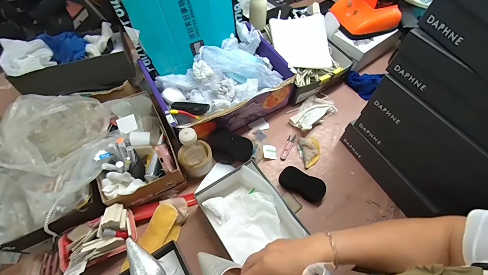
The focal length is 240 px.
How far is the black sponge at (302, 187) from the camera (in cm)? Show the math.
Edge pixels: (280, 172), (324, 196)
Physical size ≈ 13.9 cm
Size in the image = √((324 − 280)² + (196 − 172)²) = 50 px
Depth = focal length × physical size / size in the image = 240 × 13.9 / 50 = 66.7 cm
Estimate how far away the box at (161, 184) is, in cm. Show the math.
Edge pixels: (153, 103), (186, 186)
Physical size ≈ 24.6 cm
Size in the image = √((186 − 153)² + (186 − 103)²) = 89 px
Depth = focal length × physical size / size in the image = 240 × 24.6 / 89 = 66.3 cm
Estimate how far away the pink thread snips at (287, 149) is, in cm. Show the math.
Edge pixels: (294, 134), (281, 160)
Physical size ≈ 9.2 cm
Size in the image = √((294 − 281)² + (160 − 134)²) = 29 px
Depth = focal length × physical size / size in the image = 240 × 9.2 / 29 = 76.1 cm
